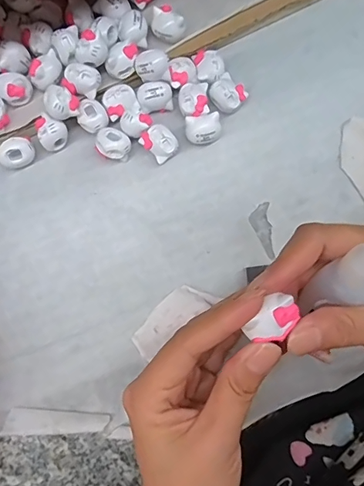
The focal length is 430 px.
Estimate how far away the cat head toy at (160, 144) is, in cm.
31.6
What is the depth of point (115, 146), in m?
0.308
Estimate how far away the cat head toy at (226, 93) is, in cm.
32.5
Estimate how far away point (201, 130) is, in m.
0.308
